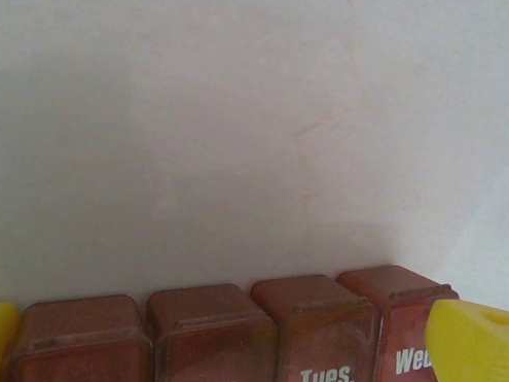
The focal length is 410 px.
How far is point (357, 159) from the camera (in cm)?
11.6
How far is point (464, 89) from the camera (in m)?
0.126
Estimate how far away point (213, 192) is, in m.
0.101
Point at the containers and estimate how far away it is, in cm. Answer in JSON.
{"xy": [226, 346], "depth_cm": 8.5}
